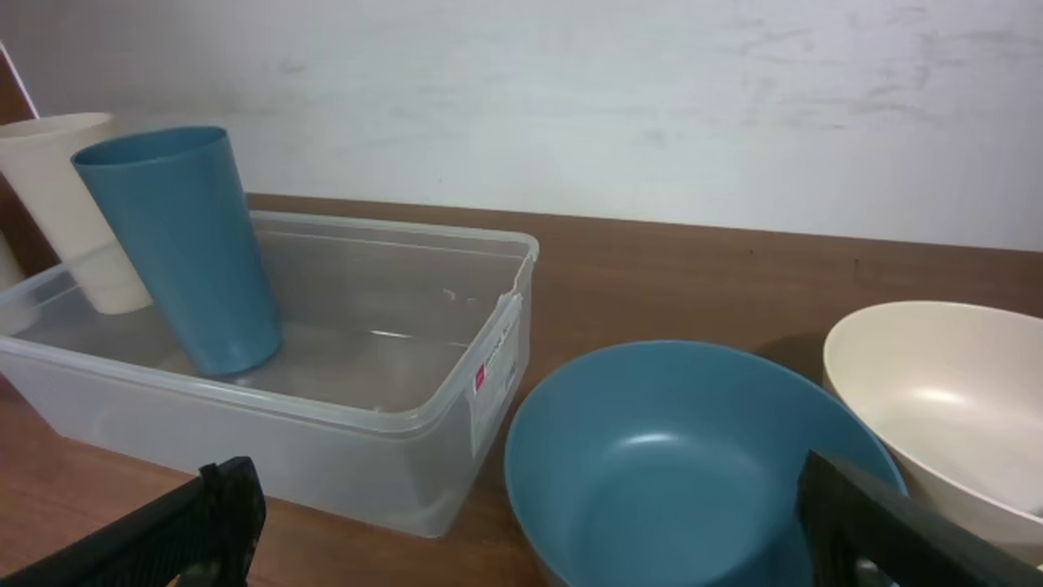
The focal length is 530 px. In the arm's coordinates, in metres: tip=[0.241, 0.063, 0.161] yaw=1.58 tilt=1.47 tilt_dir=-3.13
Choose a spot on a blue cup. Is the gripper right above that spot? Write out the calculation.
Blue cup: pixel (160, 176)
Going straight down, the gripper lands: below the picture
Error right in the picture ≈ -0.215 m
Error up in the picture ≈ 0.240 m
Picture right, in the arm's axes = (cos(yaw), sin(yaw)) = (cos(1.58), sin(1.58)) = (-0.009, 1.000)
Picture up, in the arm's axes = (-sin(yaw), cos(yaw)) = (-1.000, -0.009)
Move = error right × picture right + error up × picture up = -0.215 × (-0.009, 1.000) + 0.240 × (-1.000, -0.009) = (-0.238, -0.217) m
Target = tip + move = (0.241, 0.063) + (-0.238, -0.217) = (0.003, -0.154) m
Distance to move = √((-0.238)² + (-0.217)²) = 0.322 m
Lined up (within 0.02 m)? 0.322 ≥ 0.02, so no
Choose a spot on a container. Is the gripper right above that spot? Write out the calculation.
Container: pixel (364, 418)
Going straight down, the gripper lands: below the picture
Error right in the picture ≈ -0.069 m
Error up in the picture ≈ 0.103 m
Picture right, in the arm's axes = (cos(yaw), sin(yaw)) = (cos(1.58), sin(1.58)) = (-0.009, 1.000)
Picture up, in the arm's axes = (-sin(yaw), cos(yaw)) = (-1.000, -0.009)
Move = error right × picture right + error up × picture up = -0.069 × (-0.009, 1.000) + 0.103 × (-1.000, -0.009) = (-0.102, -0.070) m
Target = tip + move = (0.241, 0.063) + (-0.102, -0.070) = (0.139, -0.007) m
Distance to move = √((-0.102)² + (-0.070)²) = 0.124 m
Lined up (within 0.02 m)? 0.124 ≥ 0.02, so no
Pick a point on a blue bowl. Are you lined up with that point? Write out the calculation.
Blue bowl: pixel (668, 431)
Going straight down, the gripper lands: below the picture
Error right in the picture ≈ 0.082 m
Error up in the picture ≈ 0.165 m
Picture right, in the arm's axes = (cos(yaw), sin(yaw)) = (cos(1.58), sin(1.58)) = (-0.009, 1.000)
Picture up, in the arm's axes = (-sin(yaw), cos(yaw)) = (-1.000, -0.009)
Move = error right × picture right + error up × picture up = 0.082 × (-0.009, 1.000) + 0.165 × (-1.000, -0.009) = (-0.166, 0.081) m
Target = tip + move = (0.241, 0.063) + (-0.166, 0.081) = (0.075, 0.144) m
Distance to move = √((-0.166)² + 0.081²) = 0.185 m
Lined up (within 0.02 m)? 0.185 ≥ 0.02, so no
